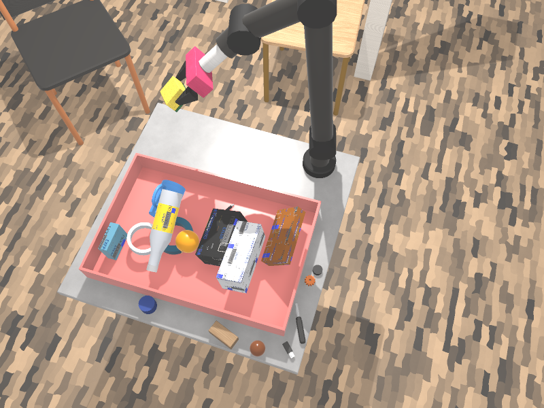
sensor-to-box seen at column 283, row 236 distance: 1.43 m
depth reading for the spot at pixel column 456, row 353: 2.09 m
foreground pick, the spot at pixel column 216, row 75 vs the cap seen at column 147, row 304: the cap seen at column 147, row 304
the ball seen at column 257, row 348 depth estimate: 1.32 m
the spot at pixel column 173, row 268 vs the spot at pixel column 444, row 226 nearer: the spot at pixel column 173, row 268
estimated depth of the spot at pixel column 147, row 329: 2.14 m
